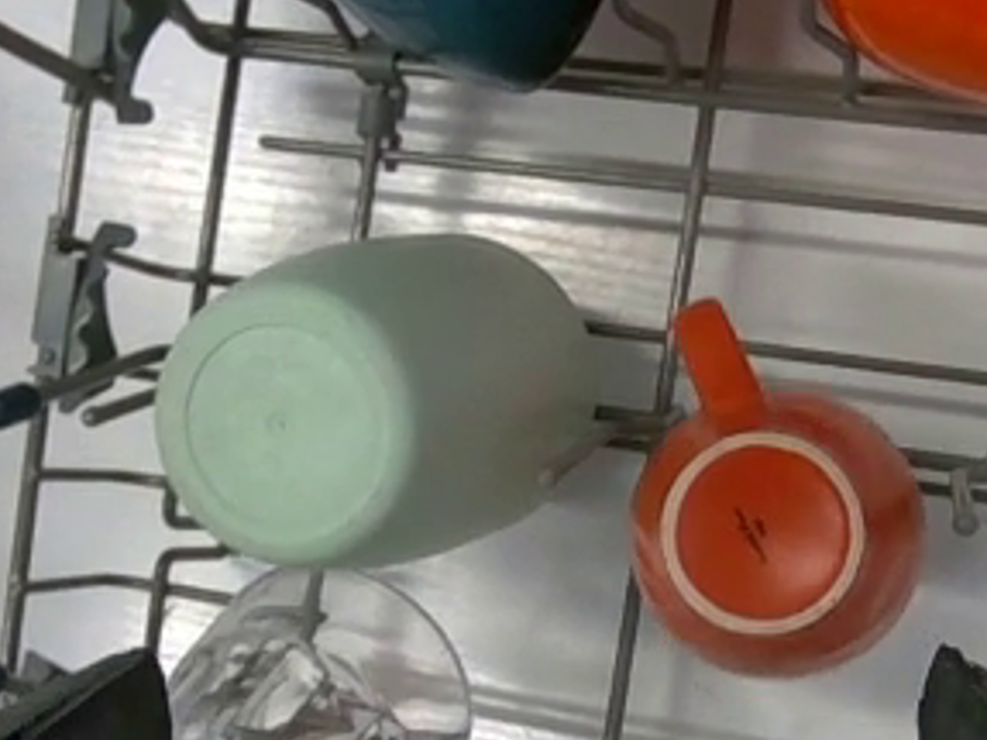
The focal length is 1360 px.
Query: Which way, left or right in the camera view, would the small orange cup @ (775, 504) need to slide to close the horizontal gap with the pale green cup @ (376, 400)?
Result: left
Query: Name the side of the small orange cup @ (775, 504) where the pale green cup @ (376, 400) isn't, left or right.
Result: right
